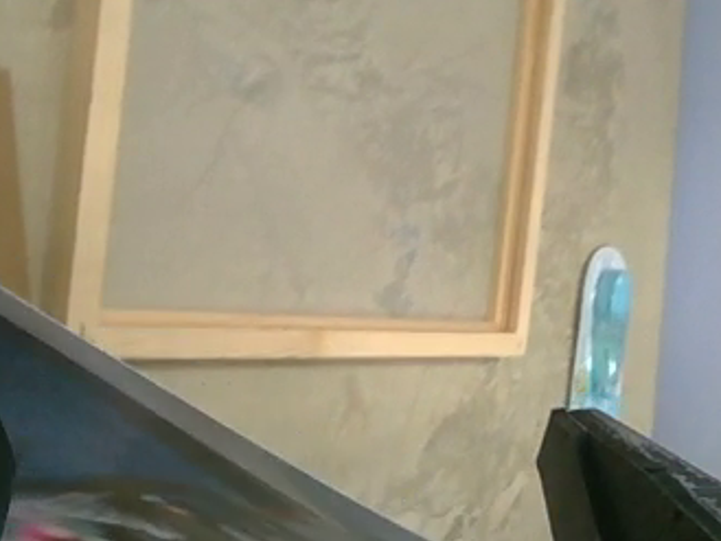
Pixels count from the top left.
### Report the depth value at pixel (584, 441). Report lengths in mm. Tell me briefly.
Relative to the camera, pixel (584, 441) sits at a depth of 133 mm.

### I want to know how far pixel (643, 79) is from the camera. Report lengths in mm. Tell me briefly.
The z-distance from the camera to pixel (643, 79) is 746 mm.

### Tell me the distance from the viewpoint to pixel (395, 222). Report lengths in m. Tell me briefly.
The range from the camera to pixel (395, 222) is 0.536 m.

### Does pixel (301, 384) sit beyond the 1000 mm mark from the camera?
No.

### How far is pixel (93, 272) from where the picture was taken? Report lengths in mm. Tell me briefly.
Pixel (93, 272) has a depth from the camera of 372 mm.

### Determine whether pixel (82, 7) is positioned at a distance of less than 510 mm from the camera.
Yes.

